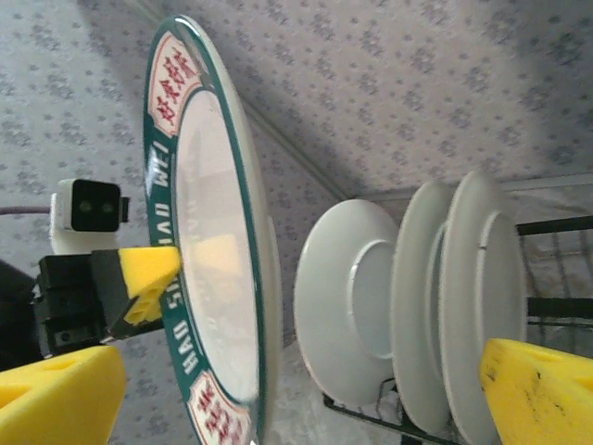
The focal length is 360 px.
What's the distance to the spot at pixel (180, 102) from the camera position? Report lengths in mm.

192mm.

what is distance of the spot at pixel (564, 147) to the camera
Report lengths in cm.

58.3cm.

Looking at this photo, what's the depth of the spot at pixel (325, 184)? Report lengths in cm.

101.4cm.

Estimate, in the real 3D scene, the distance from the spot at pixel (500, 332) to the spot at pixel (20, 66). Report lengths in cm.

81.3cm.

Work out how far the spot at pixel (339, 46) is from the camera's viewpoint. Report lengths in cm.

62.0cm.

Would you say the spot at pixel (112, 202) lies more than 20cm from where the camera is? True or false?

True.

